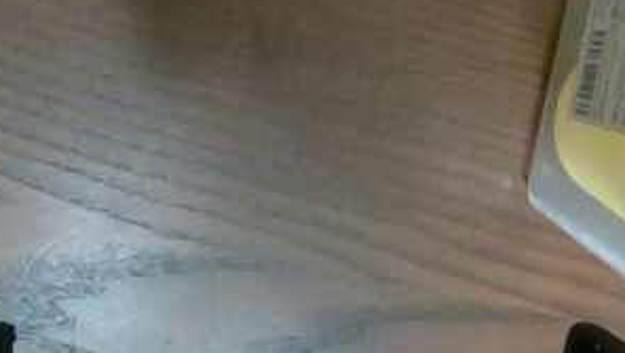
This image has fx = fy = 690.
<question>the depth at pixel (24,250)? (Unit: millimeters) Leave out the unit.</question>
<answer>225</answer>
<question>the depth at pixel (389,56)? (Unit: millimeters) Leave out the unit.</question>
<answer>229</answer>
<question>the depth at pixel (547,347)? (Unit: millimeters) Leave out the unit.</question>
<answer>262</answer>
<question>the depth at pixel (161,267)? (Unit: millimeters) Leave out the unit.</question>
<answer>233</answer>
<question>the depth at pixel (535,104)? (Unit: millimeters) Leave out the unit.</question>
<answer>241</answer>
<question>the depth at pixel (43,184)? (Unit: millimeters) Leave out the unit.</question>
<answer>221</answer>
